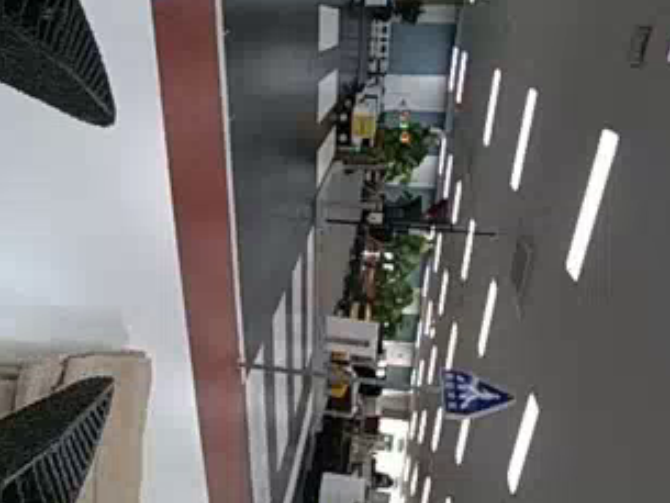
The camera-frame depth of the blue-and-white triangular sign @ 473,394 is 3.34 metres.
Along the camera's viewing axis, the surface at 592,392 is 3.73 metres out.
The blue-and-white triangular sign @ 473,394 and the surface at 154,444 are 3.12 metres apart.
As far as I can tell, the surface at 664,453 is 2.80 metres from the camera.
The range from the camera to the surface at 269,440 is 4.94 metres.
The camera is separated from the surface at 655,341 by 2.96 metres.
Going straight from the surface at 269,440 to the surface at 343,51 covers 6.59 metres.
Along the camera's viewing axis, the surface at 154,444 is 0.54 metres out.
